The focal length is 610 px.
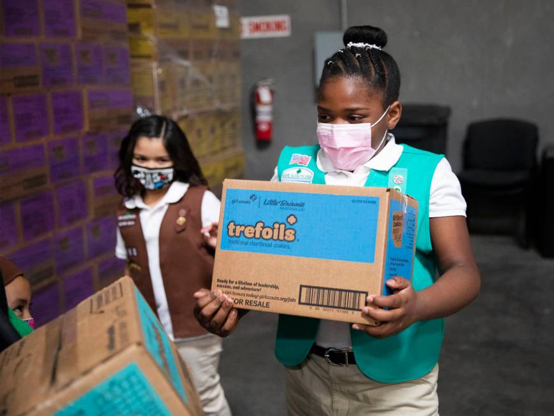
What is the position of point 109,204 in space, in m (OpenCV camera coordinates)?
(-0.87, -0.02, 3.19)

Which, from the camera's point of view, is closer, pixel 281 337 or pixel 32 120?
pixel 281 337

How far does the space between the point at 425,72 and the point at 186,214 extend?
376 cm

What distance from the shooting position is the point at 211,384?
2.08 meters

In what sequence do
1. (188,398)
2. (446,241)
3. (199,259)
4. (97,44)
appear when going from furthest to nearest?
(97,44), (199,259), (446,241), (188,398)

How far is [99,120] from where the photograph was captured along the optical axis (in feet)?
10.1

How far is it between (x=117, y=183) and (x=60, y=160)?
2.19 feet

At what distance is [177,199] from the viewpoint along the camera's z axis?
204 cm

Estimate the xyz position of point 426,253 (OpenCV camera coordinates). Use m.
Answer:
(0.31, 0.10, 1.29)

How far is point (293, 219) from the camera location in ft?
3.77

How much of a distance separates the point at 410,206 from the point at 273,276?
301mm

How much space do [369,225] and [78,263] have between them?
220cm

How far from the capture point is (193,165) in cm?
217

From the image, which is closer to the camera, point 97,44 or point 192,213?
point 192,213

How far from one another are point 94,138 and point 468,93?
11.0ft

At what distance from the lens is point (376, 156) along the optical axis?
1.33 metres

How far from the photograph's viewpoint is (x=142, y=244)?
6.63 ft

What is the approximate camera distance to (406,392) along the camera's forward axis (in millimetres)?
1313

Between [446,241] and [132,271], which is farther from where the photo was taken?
[132,271]

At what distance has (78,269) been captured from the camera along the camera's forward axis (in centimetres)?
297

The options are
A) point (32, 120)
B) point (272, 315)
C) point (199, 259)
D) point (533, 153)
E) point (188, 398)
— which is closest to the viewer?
point (188, 398)

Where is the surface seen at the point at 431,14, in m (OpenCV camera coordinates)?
(1.29, -1.61, 5.12)

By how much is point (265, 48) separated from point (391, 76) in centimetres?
446
